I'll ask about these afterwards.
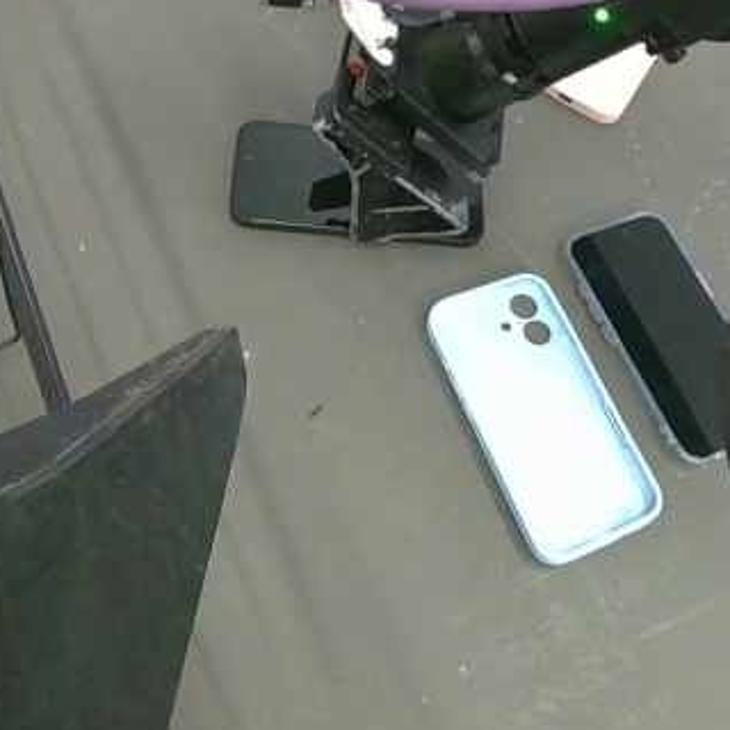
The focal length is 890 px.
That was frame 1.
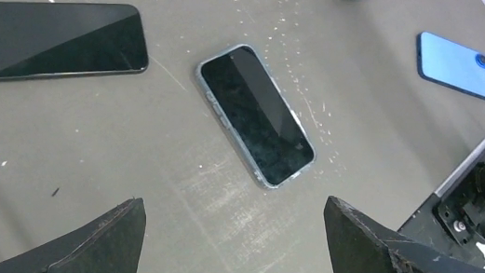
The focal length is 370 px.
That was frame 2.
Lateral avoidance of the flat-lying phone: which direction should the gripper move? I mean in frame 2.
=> right
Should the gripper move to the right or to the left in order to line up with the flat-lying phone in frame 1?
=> right
